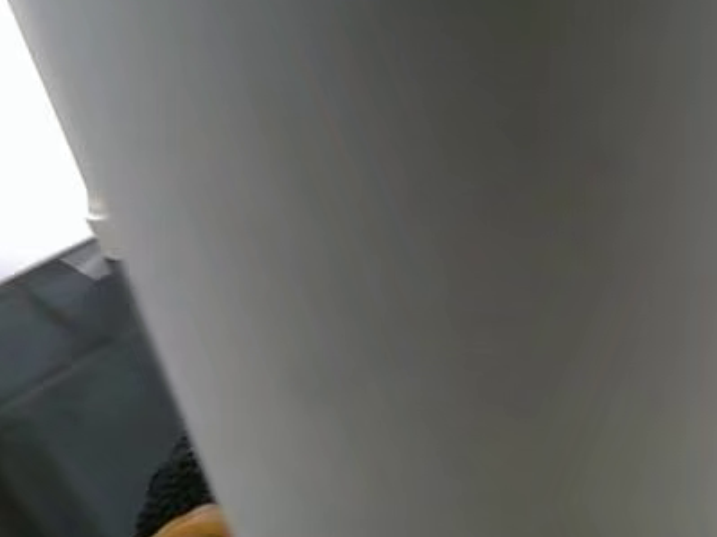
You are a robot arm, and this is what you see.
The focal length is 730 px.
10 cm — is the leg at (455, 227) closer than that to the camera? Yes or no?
Yes.
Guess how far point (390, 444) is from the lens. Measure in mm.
52 mm.
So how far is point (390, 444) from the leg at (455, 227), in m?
0.018 m.
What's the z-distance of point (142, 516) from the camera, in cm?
7.0 cm.
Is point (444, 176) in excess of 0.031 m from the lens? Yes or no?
Yes.
